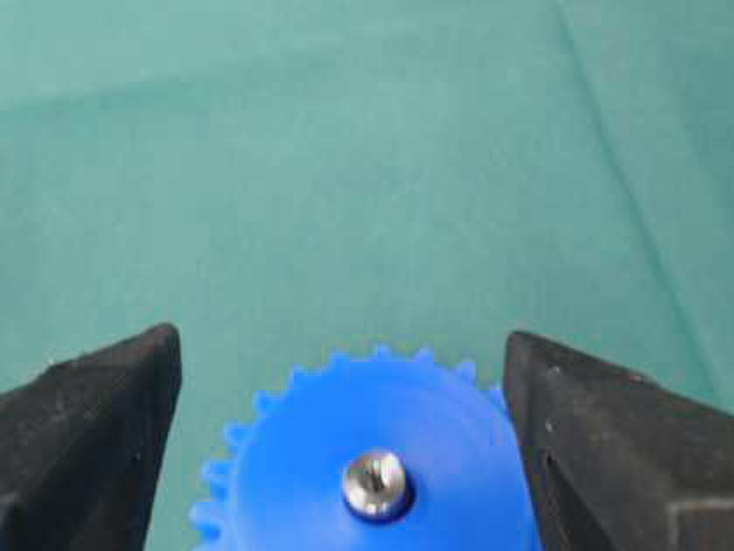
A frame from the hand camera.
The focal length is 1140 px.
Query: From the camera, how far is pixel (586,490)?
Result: Estimated at 12.5 cm.
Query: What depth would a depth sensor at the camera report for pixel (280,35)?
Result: Roughly 33.7 cm.
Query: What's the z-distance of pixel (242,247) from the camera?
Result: About 29.9 cm from the camera.
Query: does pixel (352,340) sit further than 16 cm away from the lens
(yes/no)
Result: Yes.
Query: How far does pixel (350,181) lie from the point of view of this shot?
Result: 30.8 cm, roughly.
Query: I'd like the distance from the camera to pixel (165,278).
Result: Around 29.5 cm.
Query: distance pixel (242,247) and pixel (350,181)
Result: roughly 3.5 cm
